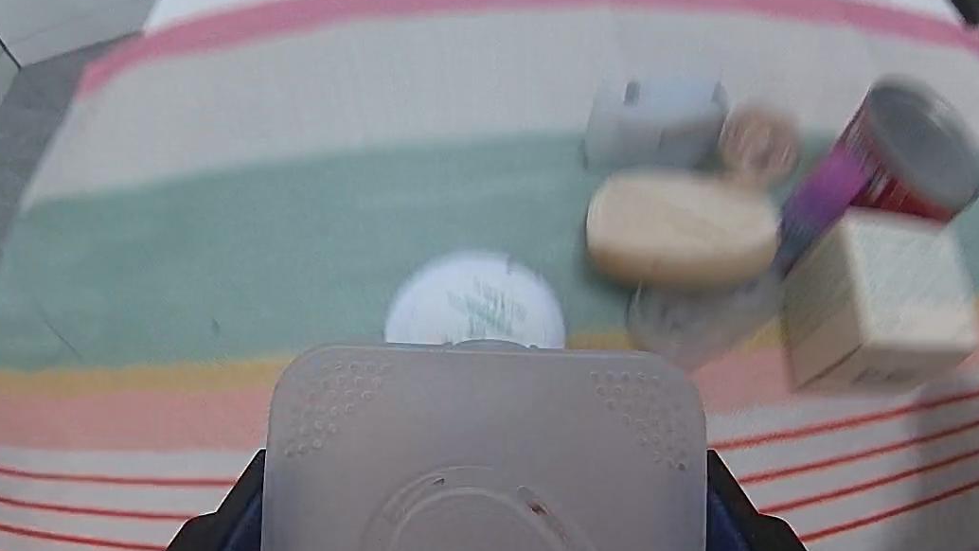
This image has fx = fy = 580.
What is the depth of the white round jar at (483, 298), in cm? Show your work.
Physical size ~ 5.2 cm
Edges: (394, 295), (559, 301)
Apparent size = sqrt((559 - 394)**2 + (301 - 295)**2) = 165 px
Distance = focal length * physical size / apparent size = 580 * 5.2 / 165 = 18.3 cm
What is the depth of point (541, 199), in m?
0.214
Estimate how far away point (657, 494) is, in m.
0.094
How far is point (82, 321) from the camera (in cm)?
20.0
